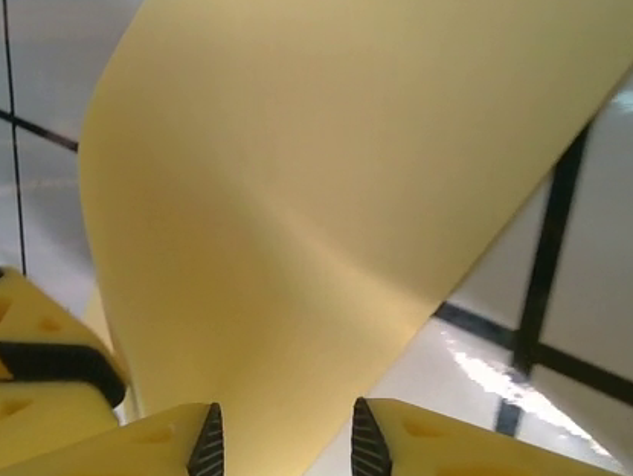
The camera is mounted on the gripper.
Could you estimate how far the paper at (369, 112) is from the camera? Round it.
11 cm.
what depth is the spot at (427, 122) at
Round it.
10 cm.
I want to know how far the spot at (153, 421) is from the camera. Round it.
8 cm.
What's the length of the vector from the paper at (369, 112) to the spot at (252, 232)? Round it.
4 cm.
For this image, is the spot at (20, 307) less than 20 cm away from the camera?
Yes.
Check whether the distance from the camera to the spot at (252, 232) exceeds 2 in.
Yes.
